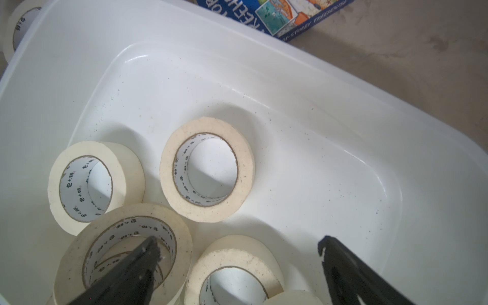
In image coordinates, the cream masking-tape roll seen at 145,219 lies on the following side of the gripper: left.
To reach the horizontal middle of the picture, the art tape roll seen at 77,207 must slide right.
